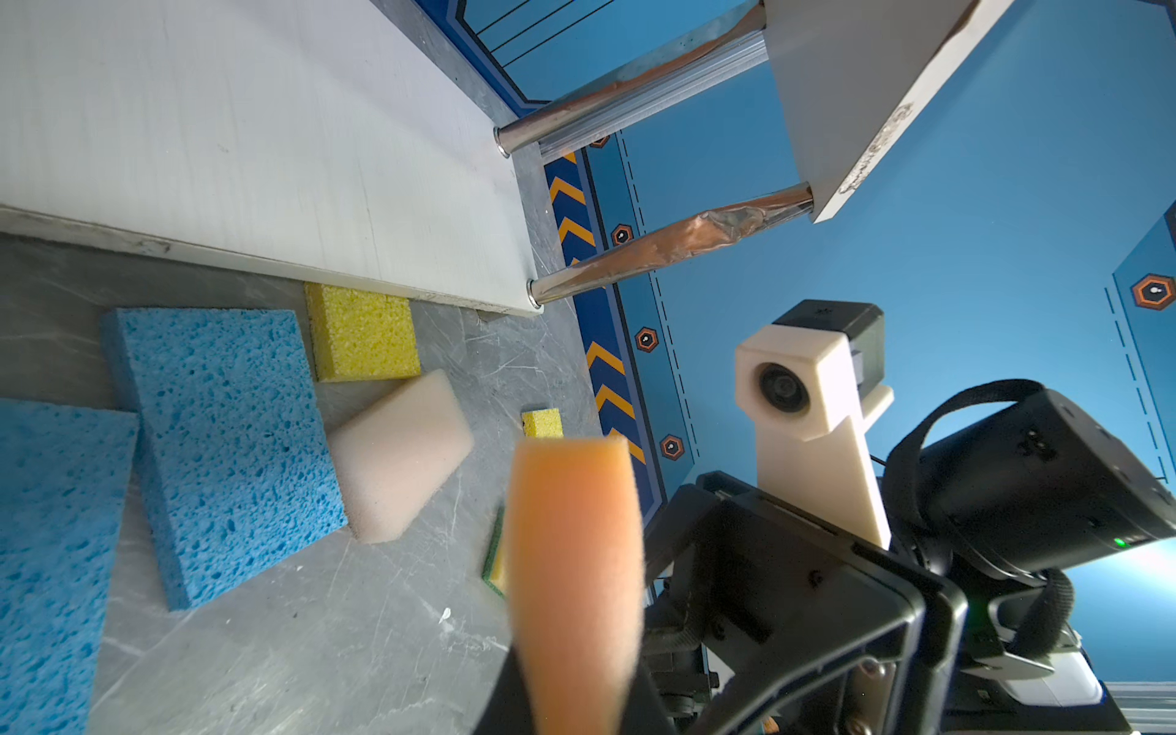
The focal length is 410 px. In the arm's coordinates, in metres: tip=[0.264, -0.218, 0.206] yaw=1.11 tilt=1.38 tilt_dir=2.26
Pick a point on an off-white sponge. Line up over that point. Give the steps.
Off-white sponge: pixel (406, 442)
Where the gripper would land: (109, 640)
Gap right in the image ≈ 0.091 m
Gap up in the image ≈ 0.113 m
Image right, in the arm's axes = (cos(yaw), sin(yaw)) = (cos(1.11), sin(1.11)) = (0.445, 0.896)
Image up, in the arm's axes = (-sin(yaw), cos(yaw)) = (-0.896, 0.445)
Move = gap right * image right + gap up * image up = 0.091 * (0.445, 0.896) + 0.113 * (-0.896, 0.445) = (-0.061, 0.132) m
Goal = tip + move = (0.264, -0.218) + (-0.061, 0.132) = (0.203, -0.086) m
Length of the move = sqrt((-0.061)^2 + 0.132^2) = 0.145 m
Lined up to begin with (within 0.02 m)? 0.145 >= 0.02, so no
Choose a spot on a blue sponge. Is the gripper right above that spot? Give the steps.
Blue sponge: pixel (210, 371)
Where the gripper would land: (109, 640)
Gap right in the image ≈ -0.023 m, ignoring height (the point only appears right of the landing spot because of the viewpoint)
Gap up in the image ≈ 0.098 m
Image right, in the arm's axes = (cos(yaw), sin(yaw)) = (cos(1.11), sin(1.11)) = (0.445, 0.896)
Image up, in the arm's axes = (-sin(yaw), cos(yaw)) = (-0.896, 0.445)
Move = gap right * image right + gap up * image up = -0.023 * (0.445, 0.896) + 0.098 * (-0.896, 0.445) = (-0.098, 0.023) m
Goal = tip + move = (0.264, -0.218) + (-0.098, 0.023) = (0.166, -0.195) m
Length of the move = sqrt((-0.098)^2 + 0.023^2) = 0.101 m
Lined up (within 0.02 m)? 0.101 >= 0.02, so no
